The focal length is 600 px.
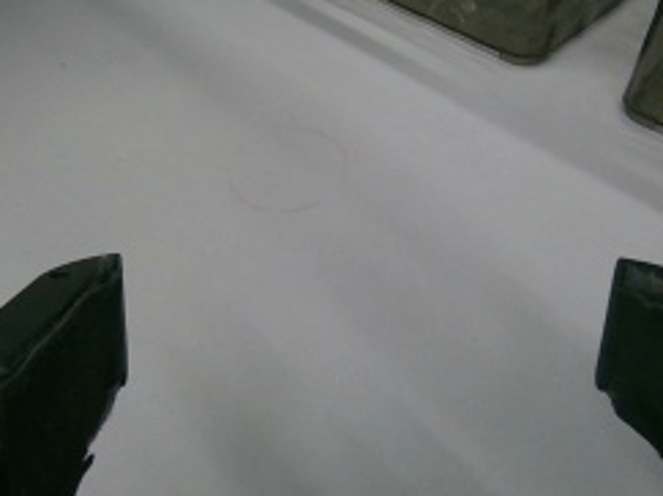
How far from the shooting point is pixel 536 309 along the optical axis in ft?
0.50

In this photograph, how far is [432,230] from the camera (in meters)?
0.17

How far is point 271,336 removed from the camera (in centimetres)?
15.4

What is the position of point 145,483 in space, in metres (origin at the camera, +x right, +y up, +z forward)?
(-0.042, -0.053, 0.132)

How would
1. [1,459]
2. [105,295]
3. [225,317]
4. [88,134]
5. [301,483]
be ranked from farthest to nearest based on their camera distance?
1. [88,134]
2. [225,317]
3. [301,483]
4. [105,295]
5. [1,459]

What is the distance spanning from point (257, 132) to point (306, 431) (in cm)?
11.0

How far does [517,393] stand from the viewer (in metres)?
0.14

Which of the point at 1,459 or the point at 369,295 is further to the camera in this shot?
the point at 369,295

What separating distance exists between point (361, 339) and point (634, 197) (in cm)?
9.0

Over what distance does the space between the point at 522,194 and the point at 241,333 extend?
91 mm

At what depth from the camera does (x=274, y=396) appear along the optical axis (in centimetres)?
14.4

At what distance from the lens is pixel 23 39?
262 millimetres

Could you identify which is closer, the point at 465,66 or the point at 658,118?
the point at 658,118

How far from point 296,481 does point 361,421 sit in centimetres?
2.0

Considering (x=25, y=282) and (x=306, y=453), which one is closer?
(x=306, y=453)

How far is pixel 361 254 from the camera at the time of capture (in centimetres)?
16.9

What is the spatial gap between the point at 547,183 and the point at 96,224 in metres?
0.14

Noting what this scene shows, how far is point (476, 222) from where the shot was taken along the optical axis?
17.3 centimetres

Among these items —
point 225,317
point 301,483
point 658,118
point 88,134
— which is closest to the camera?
point 301,483

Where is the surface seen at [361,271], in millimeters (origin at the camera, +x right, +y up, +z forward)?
(8, -6, 165)

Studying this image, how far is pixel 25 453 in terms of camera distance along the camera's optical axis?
6.3 centimetres

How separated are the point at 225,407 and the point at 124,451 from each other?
1.00 inches

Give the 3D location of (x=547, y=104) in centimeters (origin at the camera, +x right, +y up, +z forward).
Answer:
(7.2, 4.8, 20.3)
